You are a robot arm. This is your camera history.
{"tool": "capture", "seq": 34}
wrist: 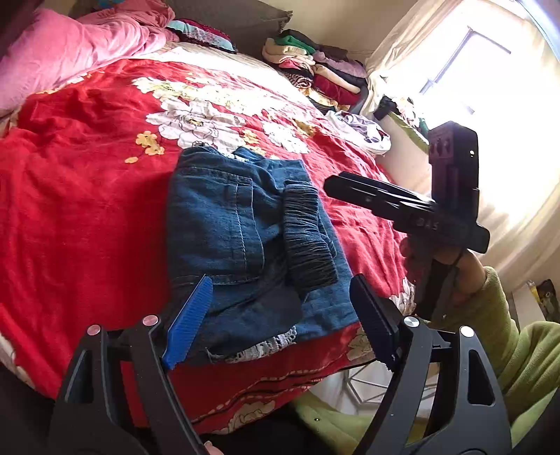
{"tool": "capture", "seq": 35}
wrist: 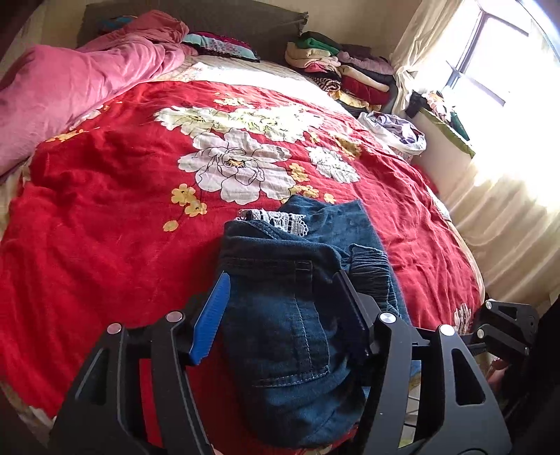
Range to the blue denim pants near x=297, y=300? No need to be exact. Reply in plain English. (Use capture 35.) Roughly 0.15 m from the viewpoint.
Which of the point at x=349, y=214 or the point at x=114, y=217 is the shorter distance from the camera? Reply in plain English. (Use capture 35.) That's the point at x=114, y=217.
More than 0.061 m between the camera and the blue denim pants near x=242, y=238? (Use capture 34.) Yes
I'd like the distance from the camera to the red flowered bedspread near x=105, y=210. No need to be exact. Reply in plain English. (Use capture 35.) Around 0.18 m.
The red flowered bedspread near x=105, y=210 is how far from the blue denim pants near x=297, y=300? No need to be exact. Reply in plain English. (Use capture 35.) approx 0.21 m
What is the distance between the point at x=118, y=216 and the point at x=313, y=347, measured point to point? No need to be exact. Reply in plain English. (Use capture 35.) My estimate is 0.22 m.
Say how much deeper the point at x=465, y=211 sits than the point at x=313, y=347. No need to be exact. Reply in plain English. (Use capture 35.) The point at x=465, y=211 sits 0.99 m further back.
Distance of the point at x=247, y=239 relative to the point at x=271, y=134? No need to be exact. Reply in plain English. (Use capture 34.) The distance is about 0.30 m.
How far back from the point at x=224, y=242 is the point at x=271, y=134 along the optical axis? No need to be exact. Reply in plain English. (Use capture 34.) Around 0.24 m, I think.
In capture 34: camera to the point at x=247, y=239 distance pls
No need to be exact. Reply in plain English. I'd say 0.15 m.
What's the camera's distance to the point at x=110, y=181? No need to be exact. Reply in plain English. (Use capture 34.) It's roughly 0.16 m from the lens.
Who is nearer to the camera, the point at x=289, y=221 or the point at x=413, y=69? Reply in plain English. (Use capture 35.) The point at x=289, y=221, I think.
